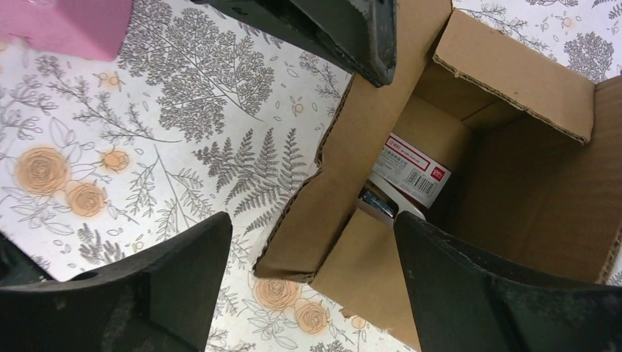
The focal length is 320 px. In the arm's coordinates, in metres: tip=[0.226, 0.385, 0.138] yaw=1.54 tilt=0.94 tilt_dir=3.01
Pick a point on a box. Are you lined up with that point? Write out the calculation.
Box: pixel (556, 215)
Going straight down, the gripper lands at: (312, 218)
Error right in the picture ≈ 0.126 m
Error up in the picture ≈ -0.001 m
Picture right, in the arm's axes = (cos(yaw), sin(yaw)) = (cos(1.54), sin(1.54)) = (0.031, 1.000)
Picture up, in the arm's axes = (-sin(yaw), cos(yaw)) = (-1.000, 0.031)
Move = error right × picture right + error up × picture up = 0.126 × (0.031, 1.000) + (-0.001) × (-1.000, 0.031) = (0.005, 0.126) m
New position = tip + move = (0.226, 0.385) + (0.005, 0.126) = (0.231, 0.511) m
Distance to move = √(0.005² + 0.126²) = 0.126 m
Lined up (within 0.02 m)? 0.126 ≥ 0.02, so no
